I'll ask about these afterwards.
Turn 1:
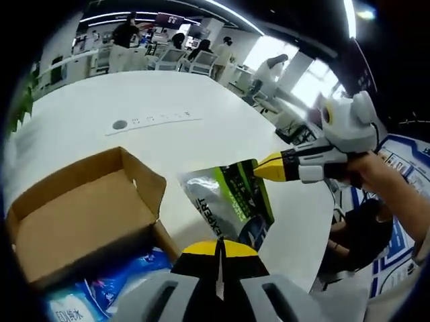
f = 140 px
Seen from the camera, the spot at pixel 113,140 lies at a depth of 0.240 meters.
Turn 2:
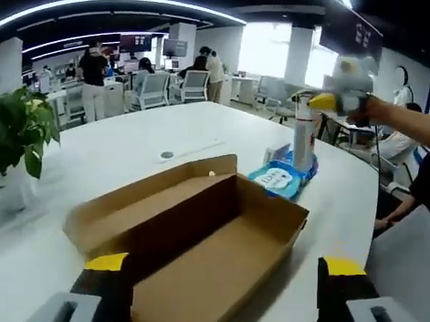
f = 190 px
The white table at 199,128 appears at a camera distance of 0.816 meters.
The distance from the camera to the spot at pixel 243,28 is 4.542 meters.
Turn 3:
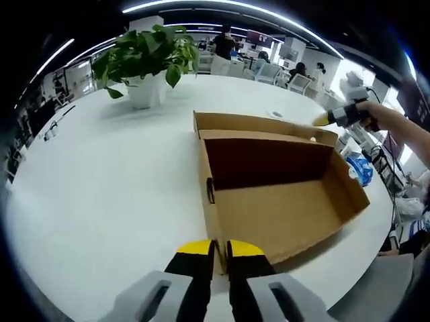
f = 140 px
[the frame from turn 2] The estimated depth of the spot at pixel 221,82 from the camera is 3.367 meters.
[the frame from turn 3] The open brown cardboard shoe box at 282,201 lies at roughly 0.215 meters from the camera.
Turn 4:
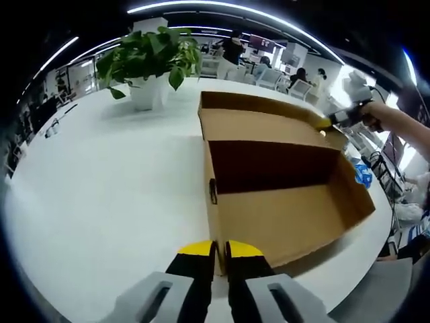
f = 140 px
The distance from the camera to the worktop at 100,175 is 0.213 meters.
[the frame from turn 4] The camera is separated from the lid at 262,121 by 0.256 meters.
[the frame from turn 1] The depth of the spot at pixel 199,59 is 1.888 meters.
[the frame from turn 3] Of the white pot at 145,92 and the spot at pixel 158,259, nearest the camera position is the spot at pixel 158,259.
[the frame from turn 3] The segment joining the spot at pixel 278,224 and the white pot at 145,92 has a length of 0.484 meters.
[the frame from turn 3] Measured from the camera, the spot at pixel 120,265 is 0.131 meters away.
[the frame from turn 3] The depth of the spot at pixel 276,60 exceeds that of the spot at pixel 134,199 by 2.232 meters.
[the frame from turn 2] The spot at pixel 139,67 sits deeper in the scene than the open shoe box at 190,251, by 2.098 meters.
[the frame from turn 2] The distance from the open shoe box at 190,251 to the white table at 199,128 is 0.598 meters.
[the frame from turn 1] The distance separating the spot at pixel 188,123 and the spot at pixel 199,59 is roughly 2.465 meters.
